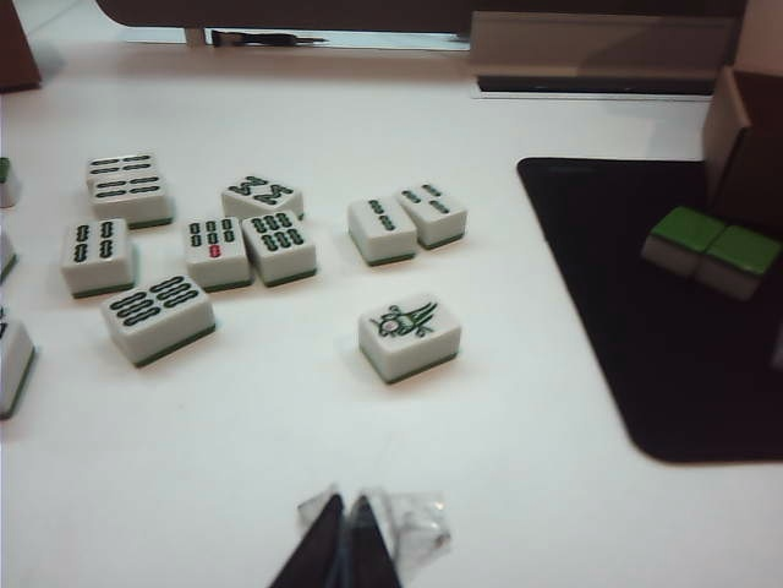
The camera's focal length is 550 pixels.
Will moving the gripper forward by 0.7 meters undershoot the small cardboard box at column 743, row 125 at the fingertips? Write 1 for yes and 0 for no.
0
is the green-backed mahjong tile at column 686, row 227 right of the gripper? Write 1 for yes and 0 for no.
1
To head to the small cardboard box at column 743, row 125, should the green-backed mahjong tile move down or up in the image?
up
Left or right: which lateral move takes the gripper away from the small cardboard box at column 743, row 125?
left
